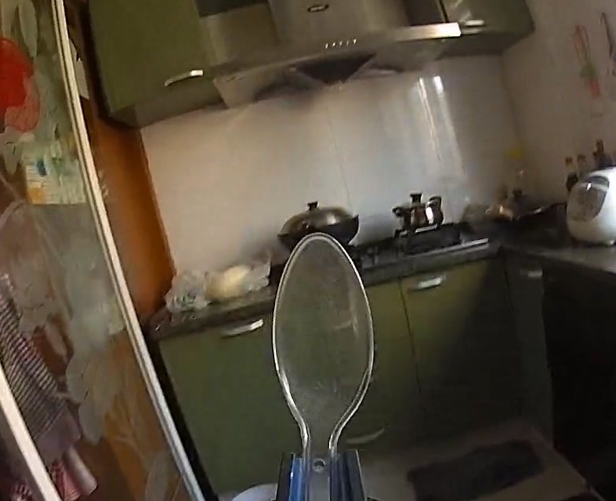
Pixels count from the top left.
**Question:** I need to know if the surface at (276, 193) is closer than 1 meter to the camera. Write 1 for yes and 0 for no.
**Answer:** 0

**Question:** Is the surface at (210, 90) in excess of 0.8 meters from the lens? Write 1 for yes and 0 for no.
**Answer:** 1

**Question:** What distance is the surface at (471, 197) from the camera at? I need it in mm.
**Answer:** 2168 millimeters

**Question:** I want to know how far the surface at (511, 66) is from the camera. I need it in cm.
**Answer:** 205.1 centimeters

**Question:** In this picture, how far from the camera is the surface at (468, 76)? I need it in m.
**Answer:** 2.140 meters

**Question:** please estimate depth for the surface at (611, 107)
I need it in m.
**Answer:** 1.503 meters

